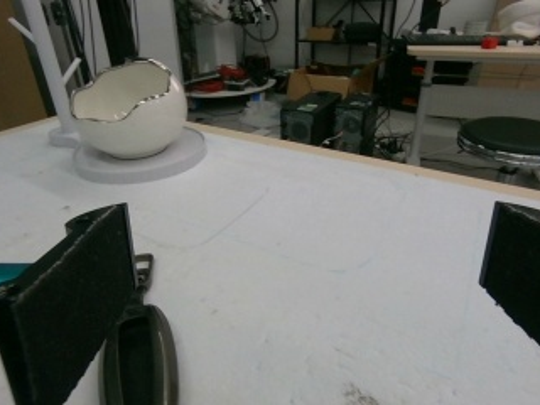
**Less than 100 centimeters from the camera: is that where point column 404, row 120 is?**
Nope

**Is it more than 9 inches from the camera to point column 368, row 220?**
Yep

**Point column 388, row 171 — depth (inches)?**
Point column 388, row 171 sits 16.9 inches from the camera.

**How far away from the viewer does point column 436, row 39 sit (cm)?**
In this image, the depth of point column 436, row 39 is roughly 139.6 centimeters.

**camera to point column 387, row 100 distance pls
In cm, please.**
From the lens, point column 387, row 100 is about 281.6 centimeters away.

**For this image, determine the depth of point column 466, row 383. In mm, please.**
The camera is separated from point column 466, row 383 by 200 millimeters.

